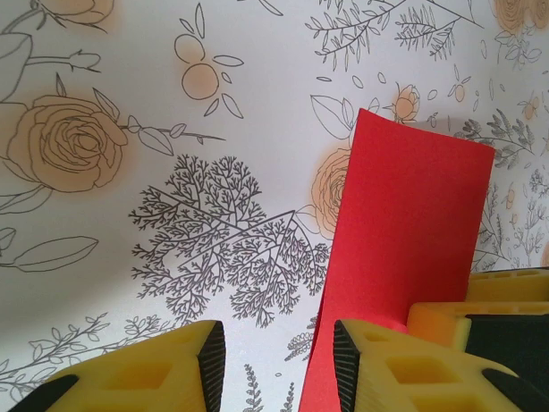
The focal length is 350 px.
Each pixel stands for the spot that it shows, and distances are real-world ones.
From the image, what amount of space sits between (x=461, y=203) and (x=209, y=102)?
142mm

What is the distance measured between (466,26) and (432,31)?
3.1cm

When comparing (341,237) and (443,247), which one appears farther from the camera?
(443,247)

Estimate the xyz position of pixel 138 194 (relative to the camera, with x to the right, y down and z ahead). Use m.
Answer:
(-0.042, -0.004, 0.106)

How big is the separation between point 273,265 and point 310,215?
0.085 feet

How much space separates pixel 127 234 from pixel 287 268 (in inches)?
2.53

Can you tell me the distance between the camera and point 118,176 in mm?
103

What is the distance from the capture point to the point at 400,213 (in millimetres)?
170

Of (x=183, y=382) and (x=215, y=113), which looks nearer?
(x=183, y=382)

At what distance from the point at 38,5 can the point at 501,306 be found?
19.1 cm

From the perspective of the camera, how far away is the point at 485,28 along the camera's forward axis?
7.80 inches

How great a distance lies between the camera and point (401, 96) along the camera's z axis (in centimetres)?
16.7

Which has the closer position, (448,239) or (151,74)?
(151,74)

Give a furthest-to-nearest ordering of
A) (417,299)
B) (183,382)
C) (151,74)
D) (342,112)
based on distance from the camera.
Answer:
(417,299), (342,112), (151,74), (183,382)

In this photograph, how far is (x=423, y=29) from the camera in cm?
16.9

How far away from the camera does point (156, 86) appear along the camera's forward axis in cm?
10.5

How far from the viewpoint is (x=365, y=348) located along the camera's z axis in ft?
0.238

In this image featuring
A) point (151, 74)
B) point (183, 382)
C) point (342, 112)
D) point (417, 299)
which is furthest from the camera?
point (417, 299)

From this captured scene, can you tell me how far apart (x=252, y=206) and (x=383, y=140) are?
0.239 ft

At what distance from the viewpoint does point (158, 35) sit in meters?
0.103

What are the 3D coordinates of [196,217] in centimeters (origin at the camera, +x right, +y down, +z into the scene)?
(-2.6, 0.4, 11.8)

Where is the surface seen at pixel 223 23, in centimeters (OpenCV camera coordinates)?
(-1.7, -6.0, 11.4)

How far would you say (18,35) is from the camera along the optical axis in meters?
0.086
